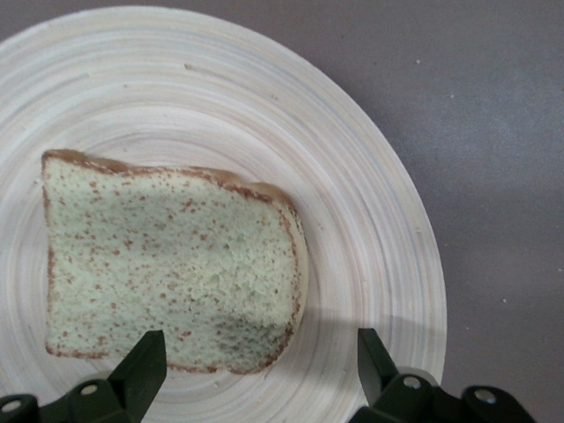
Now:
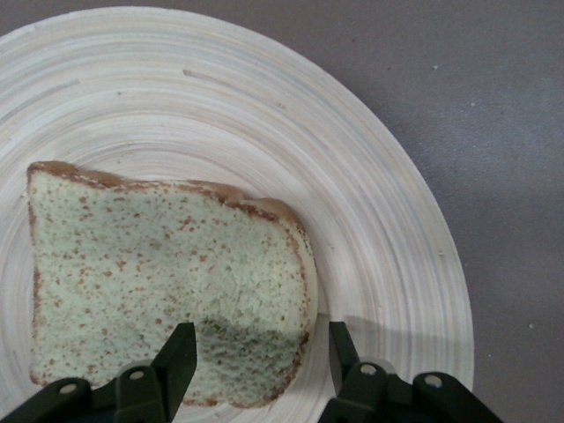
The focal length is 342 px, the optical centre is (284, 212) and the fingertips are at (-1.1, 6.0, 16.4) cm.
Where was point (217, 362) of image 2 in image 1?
[217, 332]
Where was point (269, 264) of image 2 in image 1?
[263, 242]
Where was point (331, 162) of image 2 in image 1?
[320, 149]
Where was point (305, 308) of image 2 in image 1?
[296, 282]
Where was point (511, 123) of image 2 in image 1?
[487, 114]
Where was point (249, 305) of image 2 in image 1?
[246, 280]
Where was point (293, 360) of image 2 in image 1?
[286, 330]
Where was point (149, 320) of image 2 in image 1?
[154, 295]
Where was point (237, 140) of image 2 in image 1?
[234, 129]
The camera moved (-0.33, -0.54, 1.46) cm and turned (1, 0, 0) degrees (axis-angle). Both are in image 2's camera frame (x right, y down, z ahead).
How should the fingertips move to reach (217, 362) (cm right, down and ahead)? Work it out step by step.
In image 1: (217, 332)
Lens distortion: small
Without the rotation = (217, 332) rotated by (-1, 0, 0) degrees = (217, 339)
Parallax in y = 339 - 362 = -23 px
Pixels from centre = 339 - 212 = 127 px
Depth = (focal length × move down - pixels from centre × move ahead) / parallax = (342 × (-0.54) - 127 × 1.46) / (-23) = (-184.68 - 185.42) / (-23) = -370.1 / (-23) = 16.1 cm
Right of the camera = (x - centre x) × depth / focal length = (217 - 284) × 16.1 / 342 = -3.2 cm
Down from the camera = (y - centre y) × depth / focal length = (362 - 212) × 16.1 / 342 = 7.1 cm
From the fingertips = (right, down, depth) - fingertips = (-3.2, 7.1, 16.1) - (-1.1, 6.0, 16.4) = (-2.1, 1.1, -0.3) cm
Between the fingers? maybe
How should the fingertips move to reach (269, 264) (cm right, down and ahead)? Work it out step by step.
In image 1: (263, 242)
Lens distortion: small
Without the rotation = (263, 242) rotated by (-1, 0, 0) degrees = (263, 248)
Parallax in y = 248 - 264 = -16 px
Pixels from centre = 248 - 212 = 36 px
Depth = (focal length × move down - pixels from centre × move ahead) / parallax = (342 × (-0.54) - 36 × 1.46) / (-16) = (-184.68 - 52.56) / (-16) = -237.24 / (-16) = 14.8 cm
Right of the camera = (x - centre x) × depth / focal length = (269 - 284) × 14.8 / 342 = -0.6 cm
Down from the camera = (y - centre y) × depth / focal length = (264 - 212) × 14.8 / 342 = 2.3 cm
From the fingertips = (right, down, depth) - fingertips = (-0.6, 2.3, 14.8) - (-1.1, 6.0, 16.4) = (0.5, -3.7, -1.6) cm
Between the fingers? no
